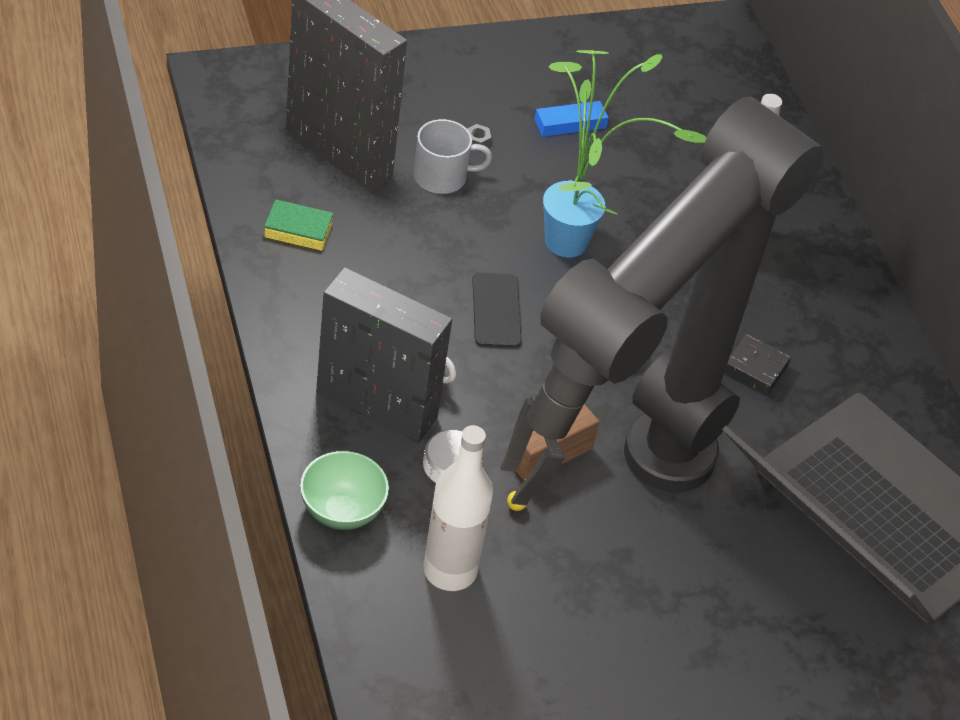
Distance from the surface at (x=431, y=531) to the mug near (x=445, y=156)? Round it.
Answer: 0.7 meters.
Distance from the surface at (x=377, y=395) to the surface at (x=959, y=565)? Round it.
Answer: 0.9 meters.
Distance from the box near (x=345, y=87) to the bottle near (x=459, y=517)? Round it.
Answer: 0.8 meters.
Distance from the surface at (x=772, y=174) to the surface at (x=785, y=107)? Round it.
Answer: 1.1 meters.
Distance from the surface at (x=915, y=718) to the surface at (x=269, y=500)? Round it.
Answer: 1.6 meters.
